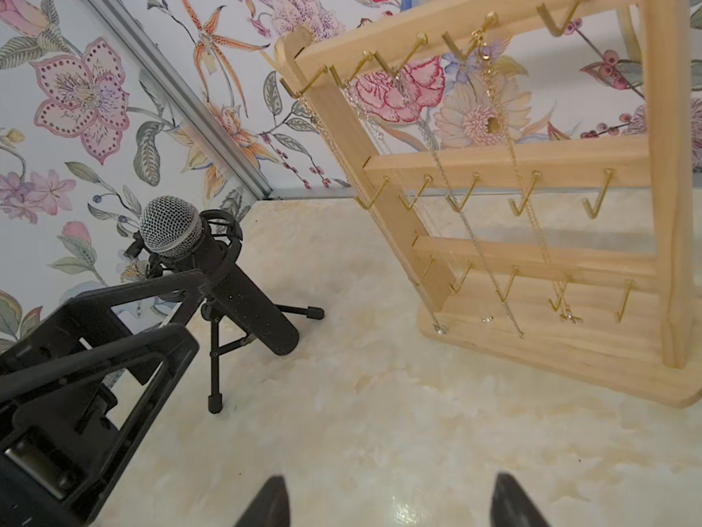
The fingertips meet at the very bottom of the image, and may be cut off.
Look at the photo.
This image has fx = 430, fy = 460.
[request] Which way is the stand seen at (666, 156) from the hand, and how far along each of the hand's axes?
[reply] right: 12.6 cm, up: 3.9 cm, forward: 13.5 cm
